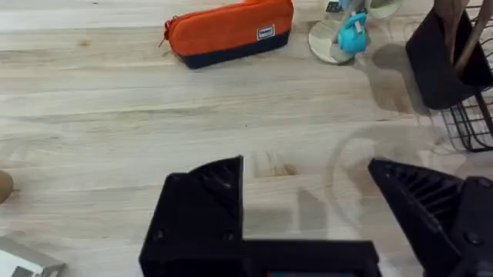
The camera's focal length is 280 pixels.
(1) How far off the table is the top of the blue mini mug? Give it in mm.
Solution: 109
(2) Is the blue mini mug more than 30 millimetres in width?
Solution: Yes
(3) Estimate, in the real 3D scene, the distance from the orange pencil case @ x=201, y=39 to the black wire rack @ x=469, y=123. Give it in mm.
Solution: 523
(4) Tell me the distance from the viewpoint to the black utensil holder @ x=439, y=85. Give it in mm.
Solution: 460
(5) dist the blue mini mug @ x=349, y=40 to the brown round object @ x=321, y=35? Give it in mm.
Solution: 95
